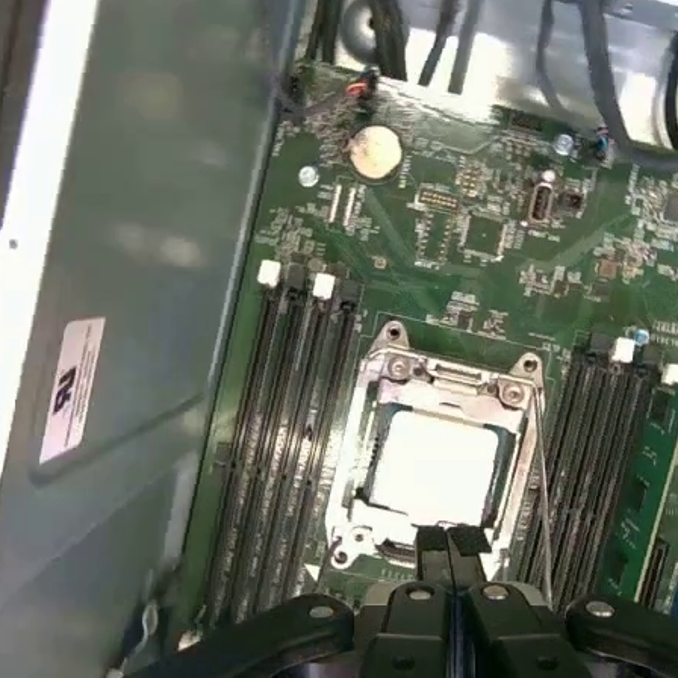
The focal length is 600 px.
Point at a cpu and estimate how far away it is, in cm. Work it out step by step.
Location: (438, 468)
Edges: (378, 460), (489, 484)
Apparent span = sqrt((489 - 378)^2 + (484 - 460)^2) = 114 px
True span ≈ 4.5 cm
Depth = focal length * true span / apparent span = 600 * 4.5 / 114 = 23.7 cm
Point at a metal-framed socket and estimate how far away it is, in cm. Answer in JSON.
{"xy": [385, 363], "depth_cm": 23.7}
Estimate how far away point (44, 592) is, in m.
0.140
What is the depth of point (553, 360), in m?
0.244
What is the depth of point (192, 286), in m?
0.193
